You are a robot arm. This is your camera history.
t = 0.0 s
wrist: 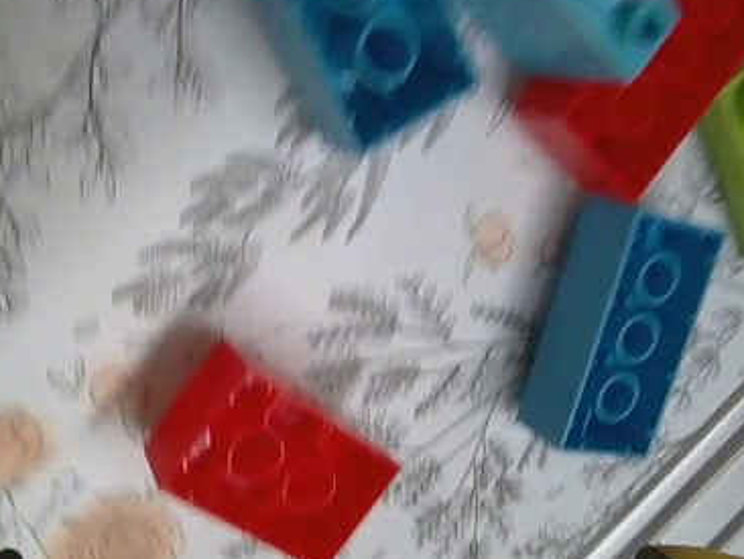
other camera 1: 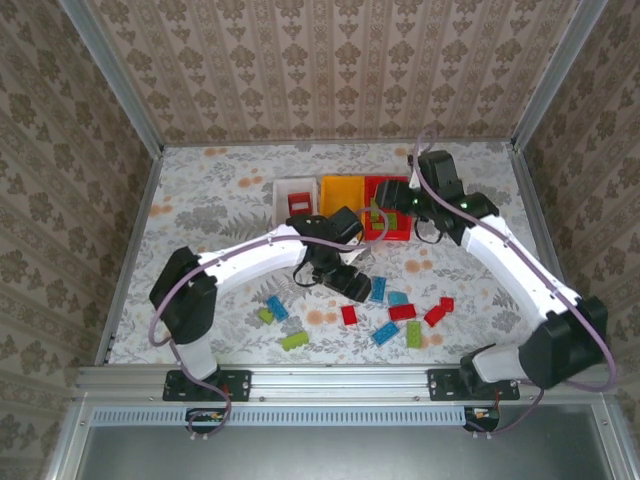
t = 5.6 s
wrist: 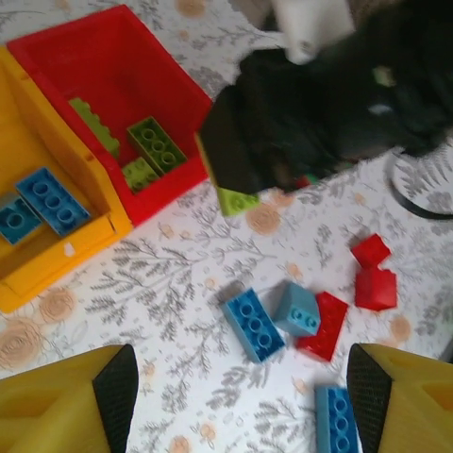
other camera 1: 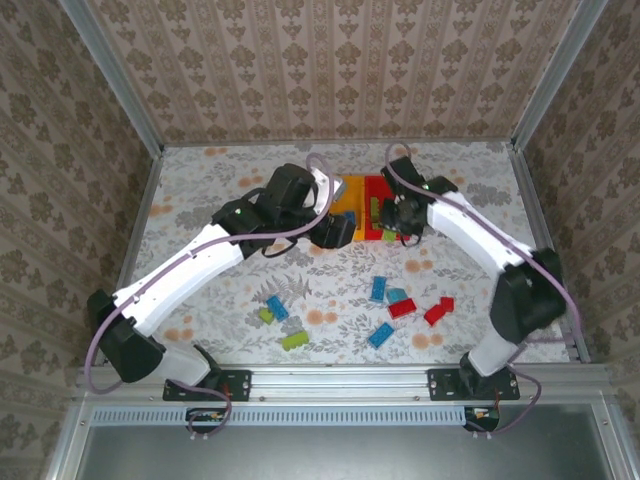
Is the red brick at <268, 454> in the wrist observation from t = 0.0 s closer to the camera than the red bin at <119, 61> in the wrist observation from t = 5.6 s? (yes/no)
Yes
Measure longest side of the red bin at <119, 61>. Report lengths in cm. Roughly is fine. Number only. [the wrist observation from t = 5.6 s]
18
